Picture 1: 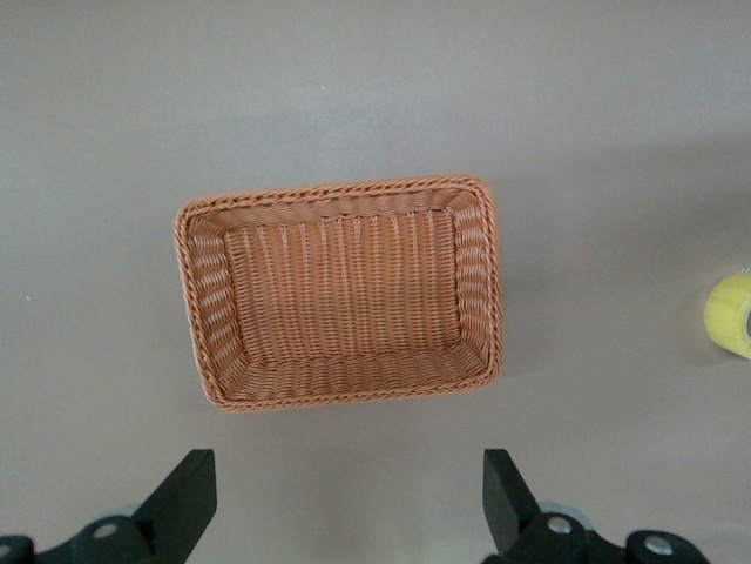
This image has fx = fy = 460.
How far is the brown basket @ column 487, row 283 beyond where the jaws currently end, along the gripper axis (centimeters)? 33.4
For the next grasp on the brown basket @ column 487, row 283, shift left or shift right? right
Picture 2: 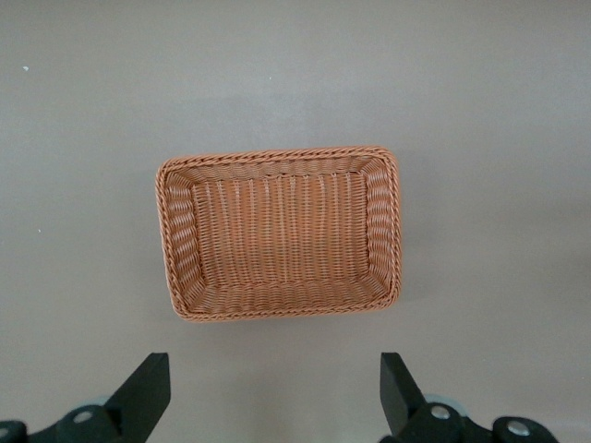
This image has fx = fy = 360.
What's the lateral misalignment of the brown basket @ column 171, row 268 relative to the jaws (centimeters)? 17.3 left
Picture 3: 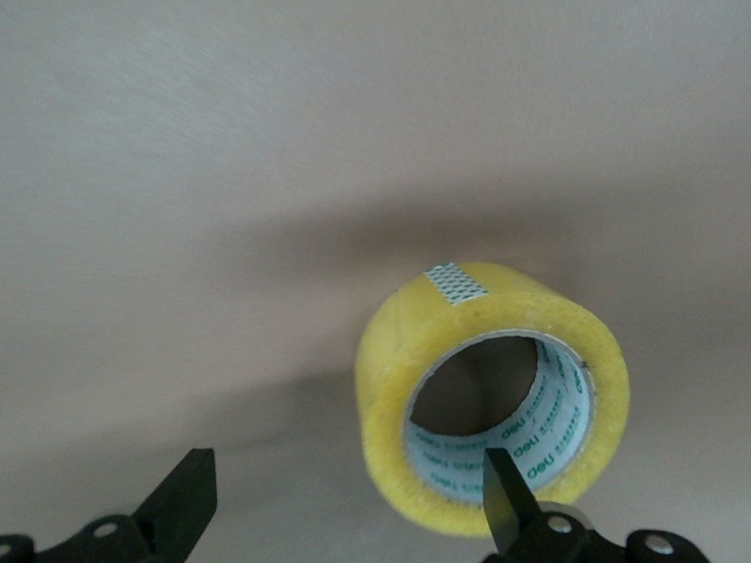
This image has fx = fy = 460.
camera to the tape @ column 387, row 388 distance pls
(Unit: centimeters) 15.0
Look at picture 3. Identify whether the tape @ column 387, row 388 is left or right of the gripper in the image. right
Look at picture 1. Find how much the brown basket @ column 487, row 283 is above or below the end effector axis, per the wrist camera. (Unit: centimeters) 3.7 up
